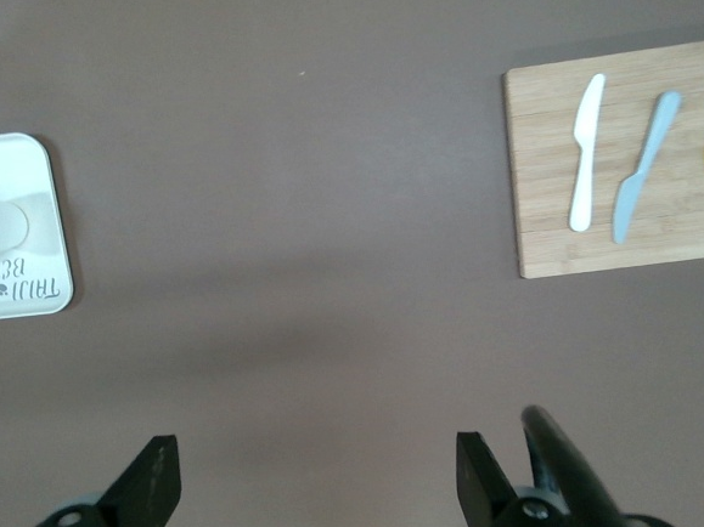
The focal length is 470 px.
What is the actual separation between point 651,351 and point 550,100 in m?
0.328

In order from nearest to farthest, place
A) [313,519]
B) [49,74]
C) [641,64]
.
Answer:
1. [641,64]
2. [49,74]
3. [313,519]

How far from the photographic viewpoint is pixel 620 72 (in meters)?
0.520

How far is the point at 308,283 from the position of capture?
1.890ft

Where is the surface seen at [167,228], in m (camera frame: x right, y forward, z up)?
(-0.226, 0.573, 0.042)

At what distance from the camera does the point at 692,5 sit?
1.715 ft

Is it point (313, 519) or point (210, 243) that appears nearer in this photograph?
point (210, 243)

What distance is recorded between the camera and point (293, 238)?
1.869ft

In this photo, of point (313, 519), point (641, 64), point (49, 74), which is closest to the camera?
point (641, 64)

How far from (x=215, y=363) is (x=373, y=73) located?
402 millimetres

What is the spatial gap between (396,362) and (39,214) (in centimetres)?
47.7

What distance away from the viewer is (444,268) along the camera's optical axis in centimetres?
56.8

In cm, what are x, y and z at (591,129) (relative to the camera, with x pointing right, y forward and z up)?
(26.9, 52.8, 15.1)

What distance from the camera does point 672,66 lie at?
51.7 cm

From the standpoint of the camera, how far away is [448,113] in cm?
54.6

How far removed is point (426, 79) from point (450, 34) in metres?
0.056

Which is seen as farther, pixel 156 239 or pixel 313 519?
pixel 313 519

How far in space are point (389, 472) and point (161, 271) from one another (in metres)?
0.388

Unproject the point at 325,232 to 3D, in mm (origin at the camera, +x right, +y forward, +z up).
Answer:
(-32, 568, 37)

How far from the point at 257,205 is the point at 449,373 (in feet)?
1.028

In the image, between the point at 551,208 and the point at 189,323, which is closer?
the point at 551,208

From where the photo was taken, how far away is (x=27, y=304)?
58.7 cm

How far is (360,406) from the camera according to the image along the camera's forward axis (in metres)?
0.593
